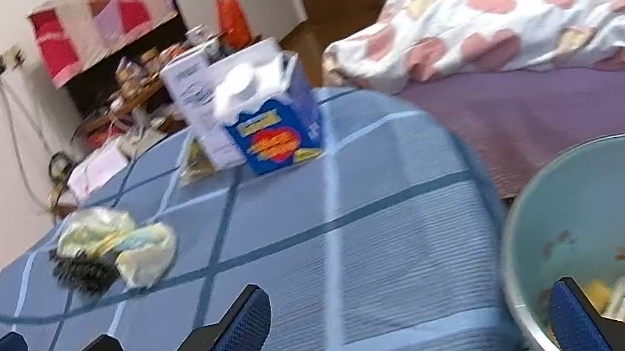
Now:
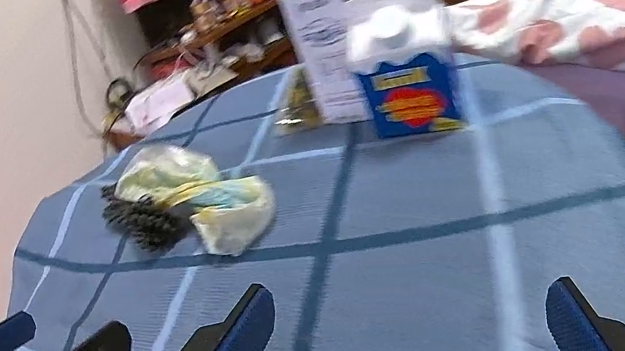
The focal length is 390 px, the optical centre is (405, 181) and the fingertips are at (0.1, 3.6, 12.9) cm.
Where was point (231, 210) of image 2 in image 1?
[141, 250]
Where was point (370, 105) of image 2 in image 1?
[242, 150]
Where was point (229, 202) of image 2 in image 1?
[141, 245]
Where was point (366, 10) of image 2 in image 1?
[222, 72]
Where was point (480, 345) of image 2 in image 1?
[312, 325]
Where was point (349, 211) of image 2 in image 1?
[229, 238]
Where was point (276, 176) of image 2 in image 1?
[179, 219]
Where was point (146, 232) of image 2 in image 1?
[84, 280]
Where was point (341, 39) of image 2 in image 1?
[212, 98]
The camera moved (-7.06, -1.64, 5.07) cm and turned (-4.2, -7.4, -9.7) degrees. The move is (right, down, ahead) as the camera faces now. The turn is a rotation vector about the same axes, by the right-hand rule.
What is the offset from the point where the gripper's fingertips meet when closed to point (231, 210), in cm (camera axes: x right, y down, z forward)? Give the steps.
Match in image 1: (141, 250)
Lens distortion: too large to triangulate
Depth ≈ 23.4 cm
Right of the camera ≈ -11.2 cm
Down from the camera ≈ 1.9 cm
Offset = (right, down, depth) - fingertips = (-11.2, 1.9, 23.4) - (0.1, 3.6, 12.9) = (-11.3, -1.7, 10.5) cm
If I closed now, would that point be between the fingertips? no
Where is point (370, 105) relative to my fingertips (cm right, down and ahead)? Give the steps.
Match in image 1: (242, 150)
Lens distortion: too large to triangulate
Depth ≈ 29.9 cm
Right of the camera = (x - centre x) · depth / focal length = (370 - 405) · 29.9 / 390 = -2.7 cm
Down from the camera = (y - centre y) · depth / focal length = (105 - 181) · 29.9 / 390 = -5.8 cm
Offset = (right, down, depth) - fingertips = (-2.7, -5.8, 29.9) - (0.1, 3.6, 12.9) = (-2.8, -9.4, 17.0) cm
If I closed now, would that point be between the fingertips? no
